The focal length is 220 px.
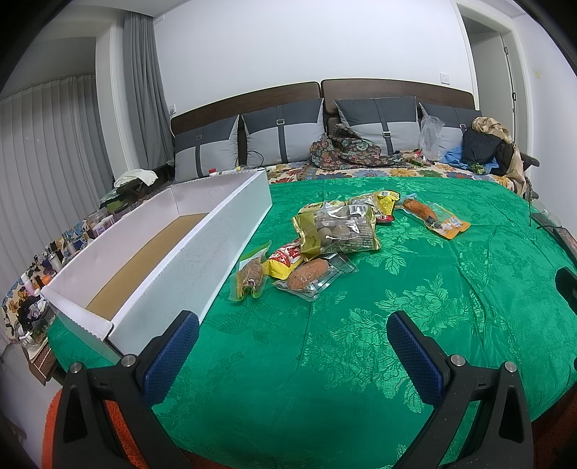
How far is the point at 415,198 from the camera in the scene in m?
0.457

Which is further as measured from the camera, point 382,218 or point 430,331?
point 382,218

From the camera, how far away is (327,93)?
49.96 inches

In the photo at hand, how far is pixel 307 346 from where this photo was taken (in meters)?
0.218

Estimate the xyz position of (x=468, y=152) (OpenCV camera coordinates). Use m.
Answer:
(1.135, -0.618, 0.989)

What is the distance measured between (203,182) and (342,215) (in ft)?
1.345

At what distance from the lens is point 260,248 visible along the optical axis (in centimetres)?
39.5

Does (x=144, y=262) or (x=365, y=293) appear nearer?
(x=365, y=293)

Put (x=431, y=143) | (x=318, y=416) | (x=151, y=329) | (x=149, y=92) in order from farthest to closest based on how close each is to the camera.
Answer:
(x=149, y=92) → (x=431, y=143) → (x=151, y=329) → (x=318, y=416)

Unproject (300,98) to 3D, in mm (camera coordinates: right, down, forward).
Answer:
(62, -1058, 1318)

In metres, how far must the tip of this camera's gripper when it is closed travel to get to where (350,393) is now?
0.116

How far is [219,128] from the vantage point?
140.2 cm

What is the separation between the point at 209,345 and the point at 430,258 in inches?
13.22

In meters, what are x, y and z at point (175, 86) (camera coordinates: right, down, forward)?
(-1.031, -1.441, 1.391)

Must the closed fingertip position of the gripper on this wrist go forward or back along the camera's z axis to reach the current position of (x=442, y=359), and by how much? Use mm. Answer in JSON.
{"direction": "back", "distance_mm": 69}

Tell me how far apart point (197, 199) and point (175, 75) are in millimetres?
1770

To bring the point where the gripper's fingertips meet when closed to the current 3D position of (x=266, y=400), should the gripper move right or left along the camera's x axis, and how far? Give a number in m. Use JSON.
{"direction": "left", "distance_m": 0.023}

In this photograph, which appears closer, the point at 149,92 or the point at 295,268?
the point at 295,268

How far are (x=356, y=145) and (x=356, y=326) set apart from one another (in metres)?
1.240

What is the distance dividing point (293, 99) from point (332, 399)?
5.465 ft

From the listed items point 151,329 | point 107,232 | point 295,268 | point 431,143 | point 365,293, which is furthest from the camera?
point 431,143

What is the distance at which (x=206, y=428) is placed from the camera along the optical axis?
14.6 cm

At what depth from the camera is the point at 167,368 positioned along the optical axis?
6.9cm

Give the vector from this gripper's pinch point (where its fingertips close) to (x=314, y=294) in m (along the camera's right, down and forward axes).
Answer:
(0.029, 0.023, 0.141)

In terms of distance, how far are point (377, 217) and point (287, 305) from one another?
0.256 metres

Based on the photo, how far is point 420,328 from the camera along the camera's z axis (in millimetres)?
206

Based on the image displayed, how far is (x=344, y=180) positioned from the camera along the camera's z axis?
665 mm
